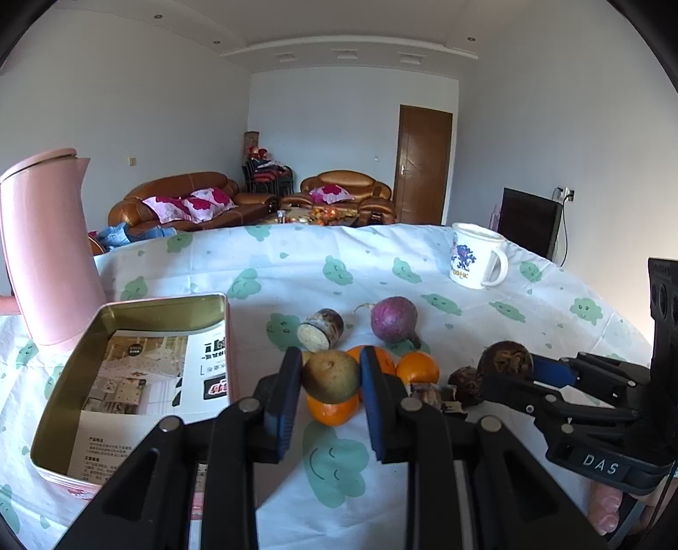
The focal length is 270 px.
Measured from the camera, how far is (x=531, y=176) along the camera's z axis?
1.754m

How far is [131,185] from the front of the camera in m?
2.025

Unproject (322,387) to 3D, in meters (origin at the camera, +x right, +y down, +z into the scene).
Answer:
(-0.007, 0.047, 0.105)

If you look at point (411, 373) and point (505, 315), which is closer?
point (411, 373)

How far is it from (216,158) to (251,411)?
13.606 feet

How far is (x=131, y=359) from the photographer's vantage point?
7.67 inches

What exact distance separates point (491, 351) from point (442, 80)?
4881 mm

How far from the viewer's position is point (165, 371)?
195mm

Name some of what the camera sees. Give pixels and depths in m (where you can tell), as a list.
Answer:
- stepped white ceiling (351,38)
- round yellow-brown fruit (331,376): 0.105 m
- open pink metal tin (134,372): 0.182 m

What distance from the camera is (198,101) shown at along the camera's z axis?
2.681 meters

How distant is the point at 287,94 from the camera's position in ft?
12.261

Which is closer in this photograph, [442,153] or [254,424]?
[254,424]

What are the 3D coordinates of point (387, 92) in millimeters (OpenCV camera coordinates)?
(809, -3005, 3561)

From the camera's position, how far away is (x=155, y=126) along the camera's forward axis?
6.960ft

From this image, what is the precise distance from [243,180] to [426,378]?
4.586 meters

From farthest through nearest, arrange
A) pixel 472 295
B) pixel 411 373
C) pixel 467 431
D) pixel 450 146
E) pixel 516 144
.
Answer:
pixel 450 146
pixel 516 144
pixel 472 295
pixel 411 373
pixel 467 431

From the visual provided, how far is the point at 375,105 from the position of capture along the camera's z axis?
3.678m

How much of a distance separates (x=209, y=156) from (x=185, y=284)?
373.6 cm
